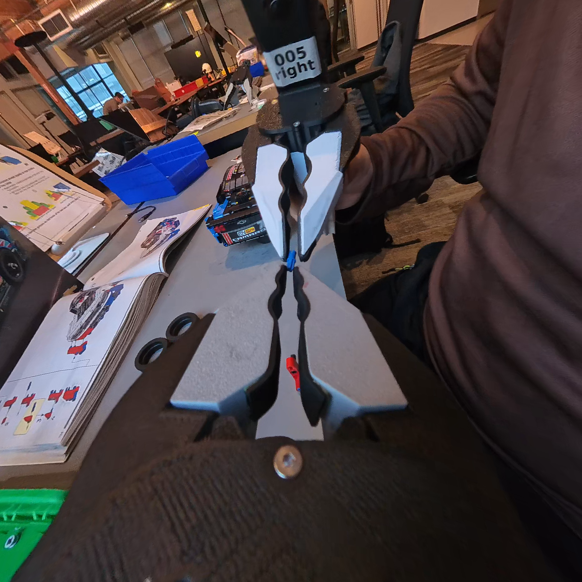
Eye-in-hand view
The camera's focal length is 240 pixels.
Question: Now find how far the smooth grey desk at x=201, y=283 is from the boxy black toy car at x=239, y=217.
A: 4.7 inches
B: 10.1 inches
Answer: A

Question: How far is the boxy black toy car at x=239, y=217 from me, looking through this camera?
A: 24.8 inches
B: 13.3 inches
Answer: B

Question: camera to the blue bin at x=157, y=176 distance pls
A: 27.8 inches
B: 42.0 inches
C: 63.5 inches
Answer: A

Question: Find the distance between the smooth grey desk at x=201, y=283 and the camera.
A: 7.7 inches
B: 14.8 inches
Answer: B

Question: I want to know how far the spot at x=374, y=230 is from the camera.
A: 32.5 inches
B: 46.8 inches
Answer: B

